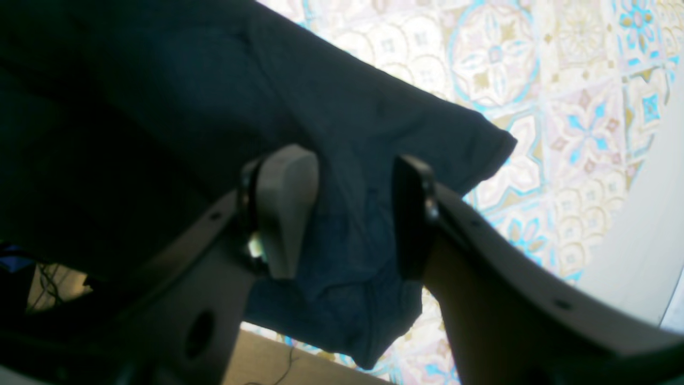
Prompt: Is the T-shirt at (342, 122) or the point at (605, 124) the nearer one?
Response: Should be the T-shirt at (342, 122).

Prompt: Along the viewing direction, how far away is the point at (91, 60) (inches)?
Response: Somewhere near 6.0 inches.

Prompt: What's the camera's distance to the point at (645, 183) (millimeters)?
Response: Looks like 309 millimeters.

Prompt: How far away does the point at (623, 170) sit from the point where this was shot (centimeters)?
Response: Close to 29.8 centimeters.

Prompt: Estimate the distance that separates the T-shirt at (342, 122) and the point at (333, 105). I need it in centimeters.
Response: Roughly 1.4 centimeters.

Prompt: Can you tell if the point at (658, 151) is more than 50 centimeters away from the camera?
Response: no

